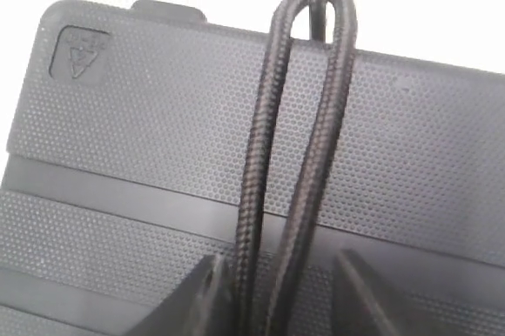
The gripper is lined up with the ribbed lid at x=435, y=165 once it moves 5 cm right and 3 cm up.
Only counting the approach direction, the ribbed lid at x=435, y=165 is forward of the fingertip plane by 3 cm.
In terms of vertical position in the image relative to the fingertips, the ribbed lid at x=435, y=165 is further up.
